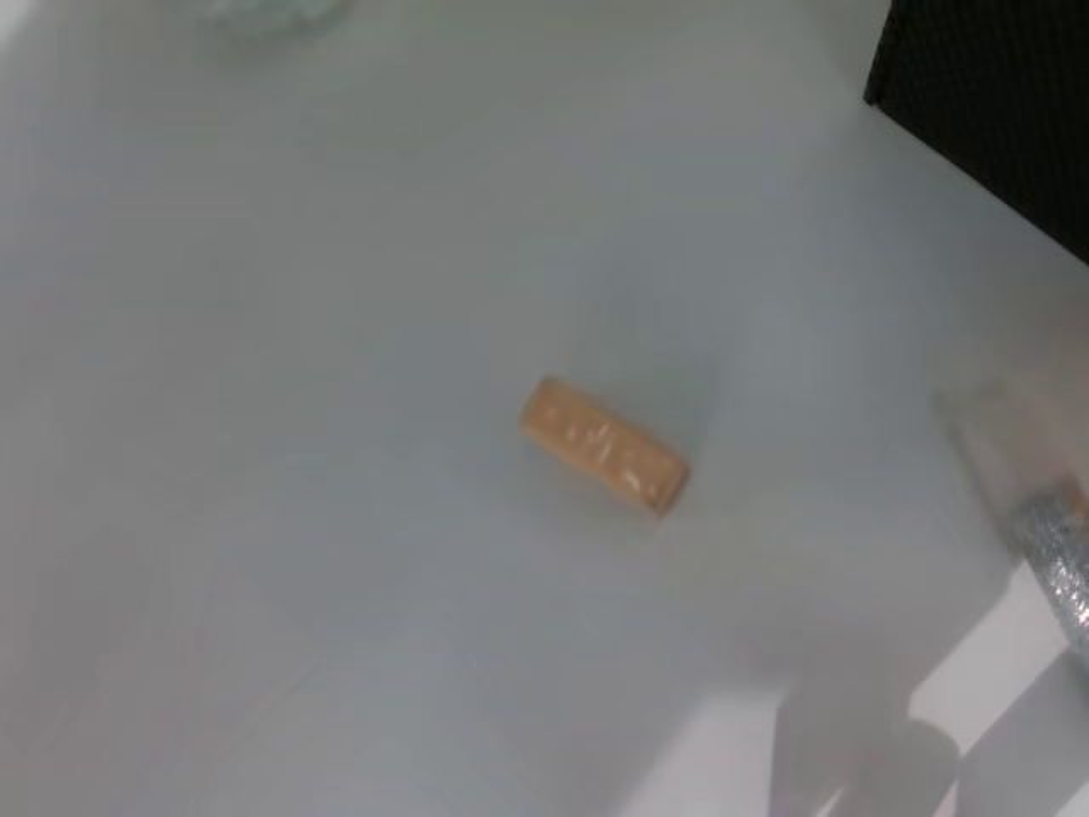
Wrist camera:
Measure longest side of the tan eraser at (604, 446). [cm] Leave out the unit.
3
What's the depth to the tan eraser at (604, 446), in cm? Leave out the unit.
19
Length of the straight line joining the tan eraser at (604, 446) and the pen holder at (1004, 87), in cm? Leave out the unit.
9
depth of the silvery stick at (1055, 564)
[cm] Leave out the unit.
19
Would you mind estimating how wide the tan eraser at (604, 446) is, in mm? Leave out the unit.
12
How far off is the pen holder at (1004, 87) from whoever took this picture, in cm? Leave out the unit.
17
